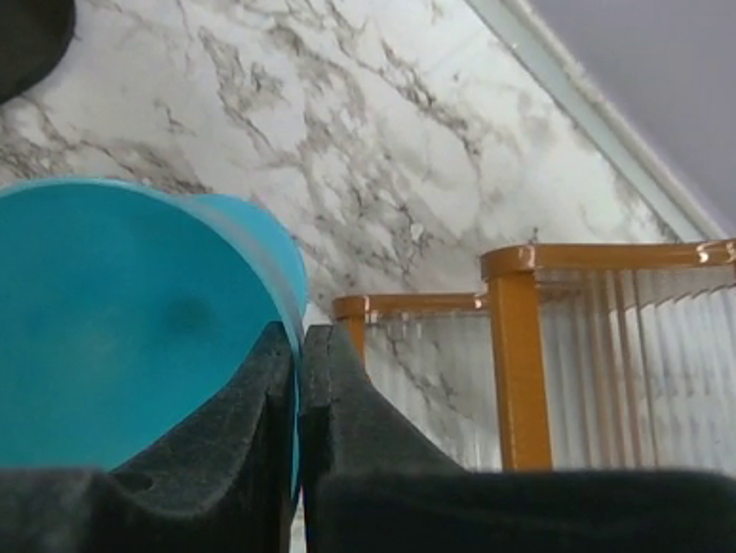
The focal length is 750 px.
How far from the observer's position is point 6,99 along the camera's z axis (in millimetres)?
437

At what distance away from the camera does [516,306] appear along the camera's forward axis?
1.053 ft

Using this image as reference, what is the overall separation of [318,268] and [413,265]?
0.062 meters

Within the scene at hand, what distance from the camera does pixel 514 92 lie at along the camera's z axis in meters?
0.525

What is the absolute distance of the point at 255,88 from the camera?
0.480 metres

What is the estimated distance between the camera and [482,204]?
0.503 meters

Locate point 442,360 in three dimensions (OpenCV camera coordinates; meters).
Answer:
(0.046, 0.052, 0.477)

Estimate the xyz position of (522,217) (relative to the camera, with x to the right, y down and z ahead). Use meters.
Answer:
(0.103, -0.040, 0.508)

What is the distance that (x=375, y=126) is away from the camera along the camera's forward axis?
1.623ft

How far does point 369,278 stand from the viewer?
476mm

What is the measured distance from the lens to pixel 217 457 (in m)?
0.083

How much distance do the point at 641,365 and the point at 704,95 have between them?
18.3 cm

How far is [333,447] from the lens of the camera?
86 mm

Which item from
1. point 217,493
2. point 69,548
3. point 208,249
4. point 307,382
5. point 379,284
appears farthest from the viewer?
point 379,284

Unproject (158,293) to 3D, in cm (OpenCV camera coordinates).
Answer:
(-5.0, 0.4, 17.7)

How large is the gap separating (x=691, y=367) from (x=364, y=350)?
0.233 m

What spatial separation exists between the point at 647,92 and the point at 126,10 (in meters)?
0.358

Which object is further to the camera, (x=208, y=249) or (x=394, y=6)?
(x=394, y=6)

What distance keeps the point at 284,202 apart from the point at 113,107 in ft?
0.399

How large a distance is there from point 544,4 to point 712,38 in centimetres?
12.7

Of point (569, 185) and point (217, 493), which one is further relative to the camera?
point (569, 185)

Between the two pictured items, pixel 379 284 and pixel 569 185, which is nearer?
pixel 379 284

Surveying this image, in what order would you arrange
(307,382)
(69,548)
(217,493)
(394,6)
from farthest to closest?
(394,6)
(307,382)
(217,493)
(69,548)
